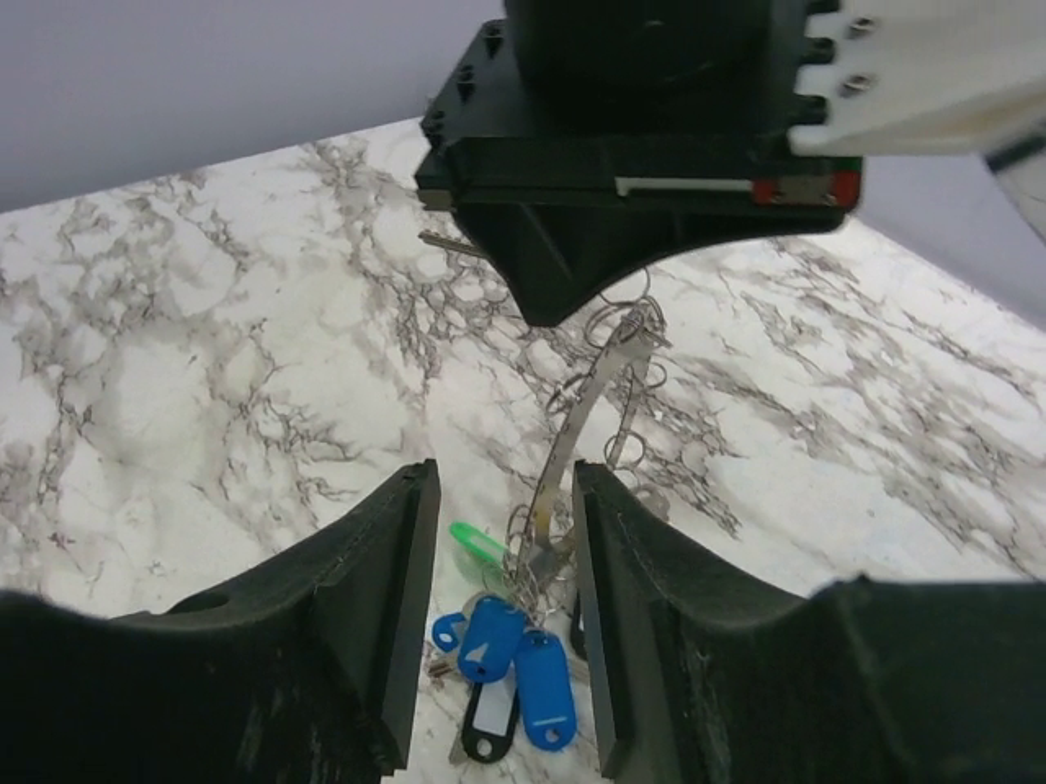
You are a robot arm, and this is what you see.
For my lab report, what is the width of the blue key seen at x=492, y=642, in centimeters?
2.3cm
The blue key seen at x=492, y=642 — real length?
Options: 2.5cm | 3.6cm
3.6cm
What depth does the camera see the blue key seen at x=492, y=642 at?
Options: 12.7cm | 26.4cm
26.4cm
